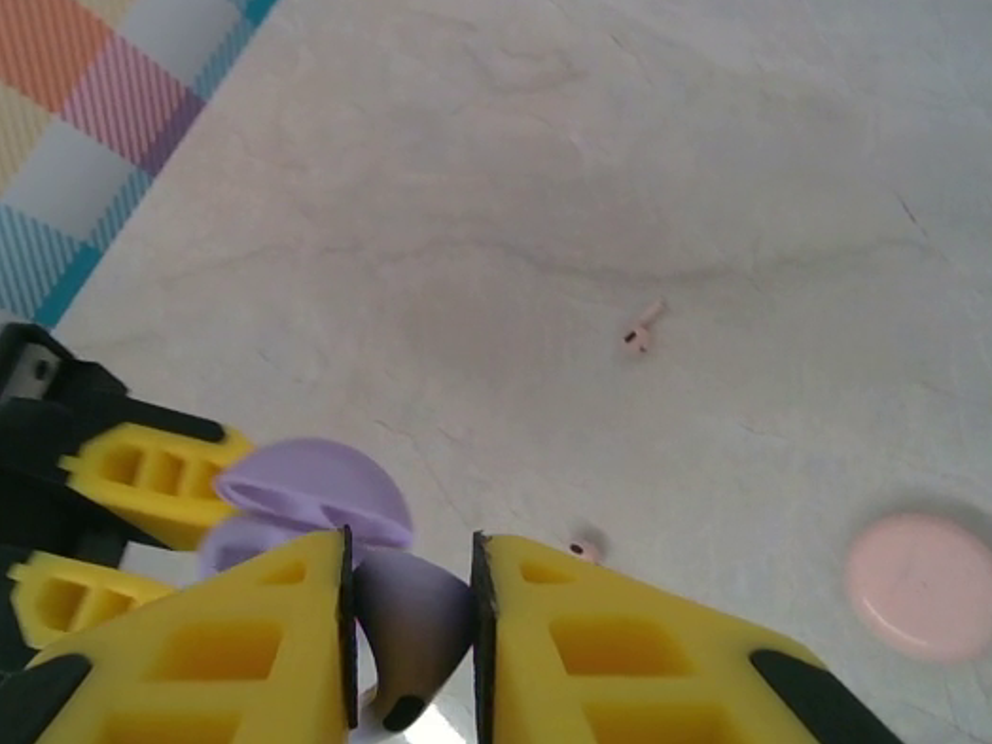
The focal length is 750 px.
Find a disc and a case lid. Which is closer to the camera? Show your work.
Disc: at (928, 582), depth ≈ 25.9 cm
Case lid: at (315, 489), depth ≈ 16.6 cm
Comparison: 16.6 < 25.9
Closer: case lid
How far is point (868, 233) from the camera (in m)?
0.33
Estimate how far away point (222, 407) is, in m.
0.49
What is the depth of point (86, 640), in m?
0.07
